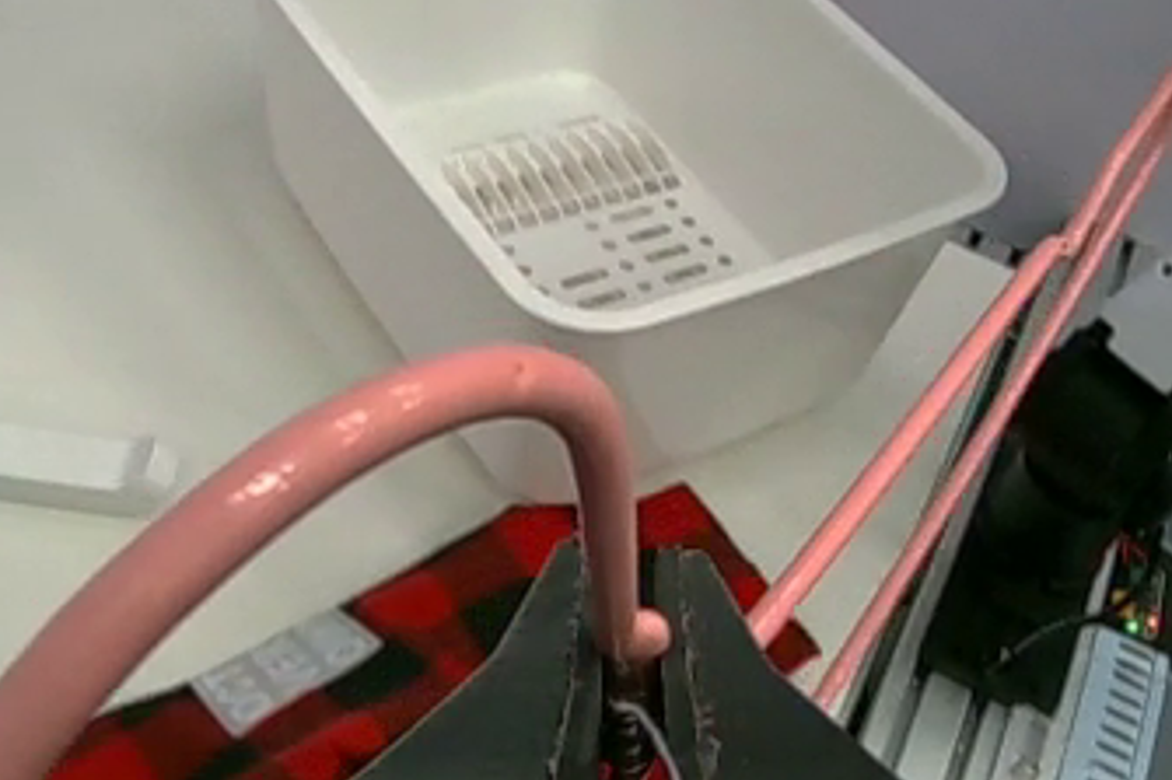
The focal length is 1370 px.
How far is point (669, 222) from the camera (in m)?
0.81
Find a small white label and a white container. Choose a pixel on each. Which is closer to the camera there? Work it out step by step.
Small white label: at (323, 645), depth ~ 58.9 cm
White container: at (579, 127), depth ~ 85.5 cm
Depths: 58.9 < 85.5
Closer: small white label
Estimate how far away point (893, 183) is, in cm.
71.8
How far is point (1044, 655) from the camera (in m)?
0.67
